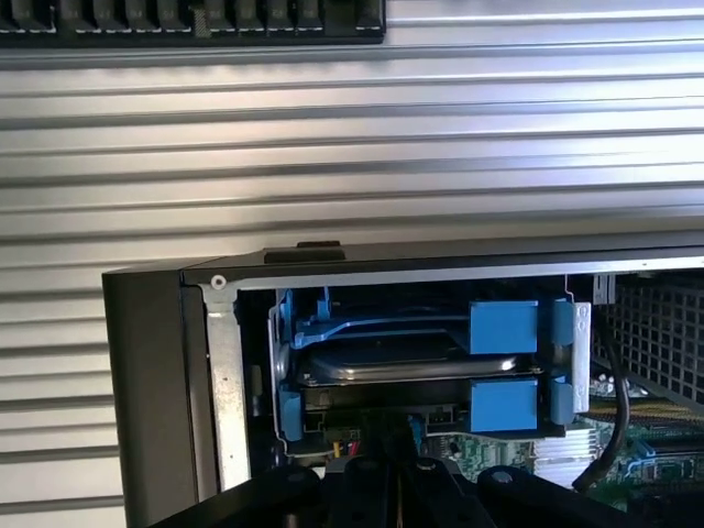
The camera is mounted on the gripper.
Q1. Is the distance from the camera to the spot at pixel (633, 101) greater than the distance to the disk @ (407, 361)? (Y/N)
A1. Y.

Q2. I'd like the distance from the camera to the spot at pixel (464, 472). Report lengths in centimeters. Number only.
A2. 31.6

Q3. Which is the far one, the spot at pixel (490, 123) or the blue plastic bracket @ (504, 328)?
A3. spot at pixel (490, 123)

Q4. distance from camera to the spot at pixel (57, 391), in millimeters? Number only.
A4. 322

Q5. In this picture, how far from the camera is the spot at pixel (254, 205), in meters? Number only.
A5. 0.317

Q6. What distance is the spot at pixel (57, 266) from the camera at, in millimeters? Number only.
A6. 314

